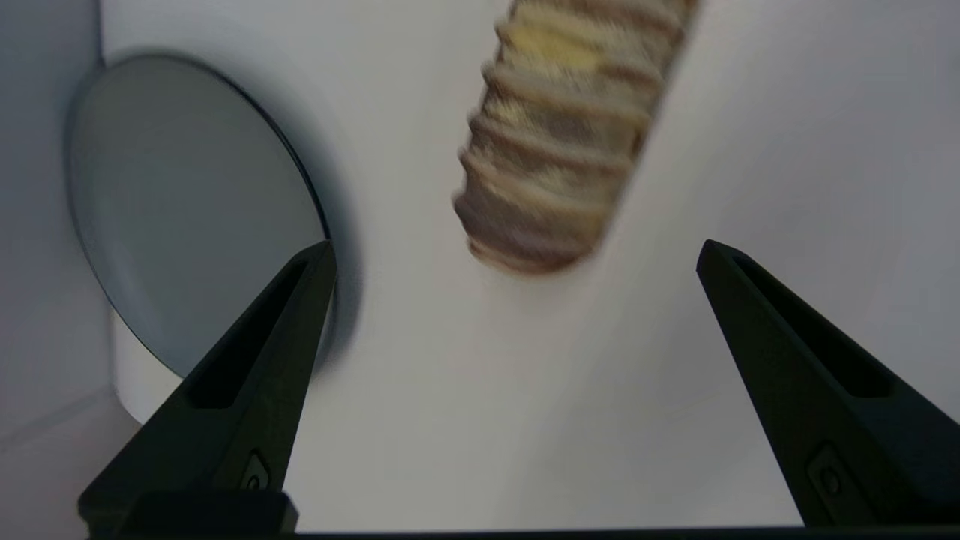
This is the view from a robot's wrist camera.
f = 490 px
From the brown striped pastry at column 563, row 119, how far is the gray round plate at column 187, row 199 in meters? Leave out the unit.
0.261
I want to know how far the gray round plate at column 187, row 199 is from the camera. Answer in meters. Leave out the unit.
0.309
